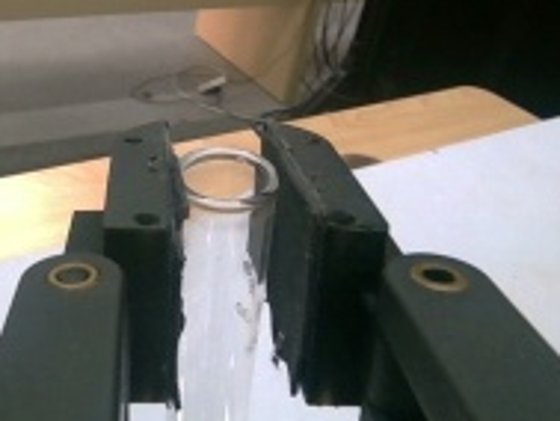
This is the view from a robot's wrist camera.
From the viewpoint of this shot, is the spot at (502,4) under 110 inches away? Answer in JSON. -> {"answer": true}
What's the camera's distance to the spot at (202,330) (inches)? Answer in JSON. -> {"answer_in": 4}
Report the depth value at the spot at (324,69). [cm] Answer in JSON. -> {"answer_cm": 202}
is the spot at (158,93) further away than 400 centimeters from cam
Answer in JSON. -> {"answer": false}
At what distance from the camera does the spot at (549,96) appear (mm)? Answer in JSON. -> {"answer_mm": 1391}
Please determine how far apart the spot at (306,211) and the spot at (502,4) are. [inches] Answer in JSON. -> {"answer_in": 59}
